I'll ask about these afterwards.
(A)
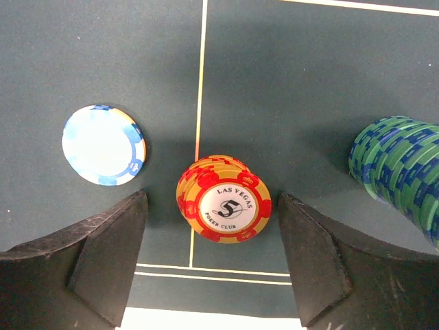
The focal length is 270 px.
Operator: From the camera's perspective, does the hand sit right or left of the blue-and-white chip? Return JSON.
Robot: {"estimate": "right"}
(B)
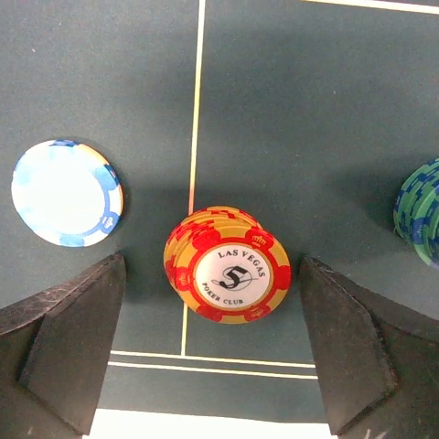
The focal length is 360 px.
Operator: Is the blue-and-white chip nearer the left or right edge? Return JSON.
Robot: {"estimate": "left"}
